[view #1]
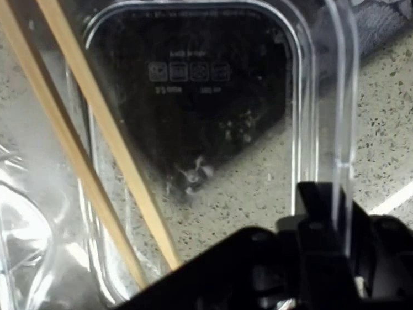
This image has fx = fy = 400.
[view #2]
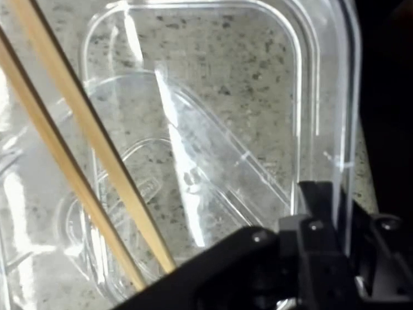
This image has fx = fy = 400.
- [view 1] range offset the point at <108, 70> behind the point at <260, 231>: 9 inches
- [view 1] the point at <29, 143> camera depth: 15 inches
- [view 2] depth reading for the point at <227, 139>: 11 inches
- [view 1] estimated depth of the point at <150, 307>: 4 inches
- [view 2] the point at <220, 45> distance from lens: 11 inches
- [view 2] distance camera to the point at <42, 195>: 11 inches
